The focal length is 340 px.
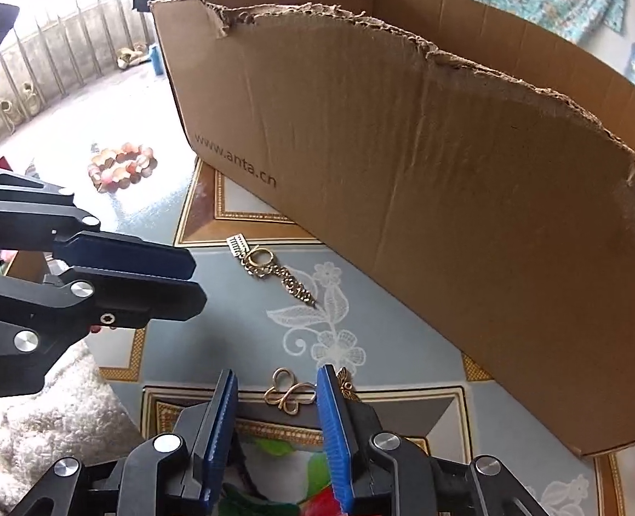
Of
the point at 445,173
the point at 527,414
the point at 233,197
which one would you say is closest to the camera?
the point at 445,173

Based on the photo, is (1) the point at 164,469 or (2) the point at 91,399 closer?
(1) the point at 164,469

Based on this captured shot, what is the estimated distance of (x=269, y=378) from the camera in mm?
124

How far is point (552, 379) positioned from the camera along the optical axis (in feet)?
0.317

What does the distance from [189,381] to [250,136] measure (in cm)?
11.4

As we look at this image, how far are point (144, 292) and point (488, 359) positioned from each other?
13.5 centimetres

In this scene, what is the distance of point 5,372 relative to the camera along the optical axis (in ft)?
0.173

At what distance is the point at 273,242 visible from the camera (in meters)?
0.167

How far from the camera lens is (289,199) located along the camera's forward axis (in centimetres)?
16.4

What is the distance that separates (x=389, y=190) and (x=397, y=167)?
11 mm

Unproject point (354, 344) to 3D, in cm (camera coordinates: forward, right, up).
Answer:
(13.5, 1.6, -3.5)

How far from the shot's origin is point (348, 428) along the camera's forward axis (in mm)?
81

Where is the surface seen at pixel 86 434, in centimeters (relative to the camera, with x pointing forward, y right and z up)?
(11.4, -10.8, -8.1)

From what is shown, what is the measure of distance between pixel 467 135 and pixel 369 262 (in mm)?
80

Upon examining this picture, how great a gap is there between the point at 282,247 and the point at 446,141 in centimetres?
10.1

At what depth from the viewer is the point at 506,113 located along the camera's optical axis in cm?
6.5

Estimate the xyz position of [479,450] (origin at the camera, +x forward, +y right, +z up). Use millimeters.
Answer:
(107, 67, -73)

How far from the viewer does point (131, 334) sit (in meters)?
0.132

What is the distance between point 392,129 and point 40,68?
2485 millimetres

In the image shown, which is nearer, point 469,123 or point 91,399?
point 469,123

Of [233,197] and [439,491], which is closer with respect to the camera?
[439,491]

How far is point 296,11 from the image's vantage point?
8.4 centimetres

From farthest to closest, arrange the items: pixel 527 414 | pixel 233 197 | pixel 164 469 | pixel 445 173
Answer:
pixel 233 197, pixel 527 414, pixel 445 173, pixel 164 469
